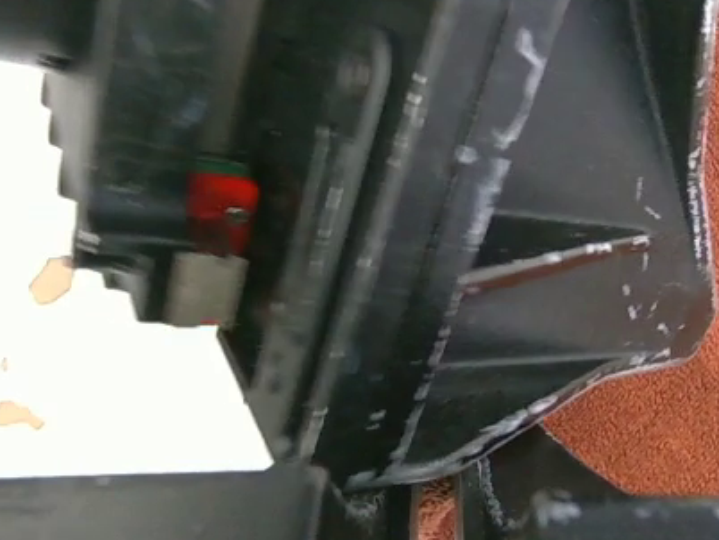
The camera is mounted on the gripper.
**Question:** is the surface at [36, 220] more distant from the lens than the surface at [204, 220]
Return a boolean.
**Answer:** True

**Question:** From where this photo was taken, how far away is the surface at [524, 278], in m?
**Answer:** About 0.08 metres from the camera.

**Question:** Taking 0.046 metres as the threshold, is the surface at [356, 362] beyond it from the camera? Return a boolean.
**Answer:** True

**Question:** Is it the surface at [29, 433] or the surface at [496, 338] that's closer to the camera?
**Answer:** Should be the surface at [496, 338].

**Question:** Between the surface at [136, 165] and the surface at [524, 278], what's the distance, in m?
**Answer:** approx 0.04 metres

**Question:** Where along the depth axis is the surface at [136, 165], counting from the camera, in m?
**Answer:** 0.07 metres.

